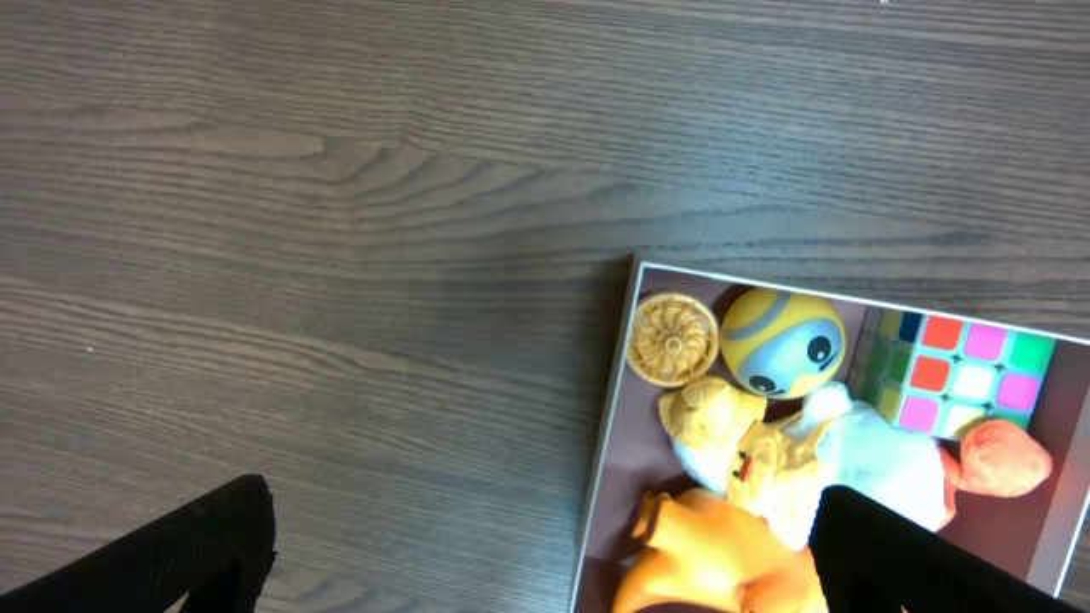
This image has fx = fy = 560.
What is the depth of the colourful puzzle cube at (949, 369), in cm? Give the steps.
Real span ~ 5.3 cm
Endpoints: (936, 434), (960, 321)
Apparent span = sqrt((960 - 936)**2 + (434 - 321)**2) = 116 px
Depth = focal length * real span / apparent span = 560 * 5.3 / 116 = 25.6 cm
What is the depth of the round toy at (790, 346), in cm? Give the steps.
Real span ~ 5.6 cm
Endpoints: (721, 335), (843, 355)
Apparent span = sqrt((843 - 721)**2 + (355 - 335)**2) = 124 px
Depth = focal length * real span / apparent span = 560 * 5.6 / 124 = 25.3 cm
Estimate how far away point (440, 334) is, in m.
0.34
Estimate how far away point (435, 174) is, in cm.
32.5
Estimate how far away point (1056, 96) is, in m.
0.28
